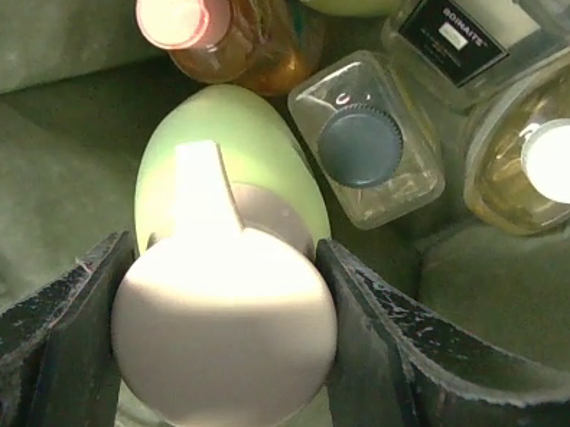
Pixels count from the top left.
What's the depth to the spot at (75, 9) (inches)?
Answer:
About 8.3in from the camera.
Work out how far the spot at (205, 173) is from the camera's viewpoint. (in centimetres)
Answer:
12.2cm.
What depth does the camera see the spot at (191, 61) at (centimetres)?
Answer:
Approximately 25.6cm.
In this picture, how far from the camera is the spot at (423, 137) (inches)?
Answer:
That's 10.6in.
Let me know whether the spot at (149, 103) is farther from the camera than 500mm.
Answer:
no
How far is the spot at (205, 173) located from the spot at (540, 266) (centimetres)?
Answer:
Best guess: 20.5cm.
